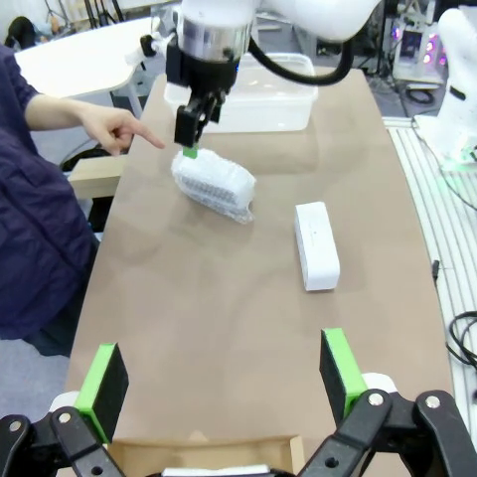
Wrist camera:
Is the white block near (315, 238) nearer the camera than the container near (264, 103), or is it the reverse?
white block
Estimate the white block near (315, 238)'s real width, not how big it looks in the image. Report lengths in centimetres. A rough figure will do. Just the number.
5
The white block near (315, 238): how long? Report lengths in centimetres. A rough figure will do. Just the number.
14
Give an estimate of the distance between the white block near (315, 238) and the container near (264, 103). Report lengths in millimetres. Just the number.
328
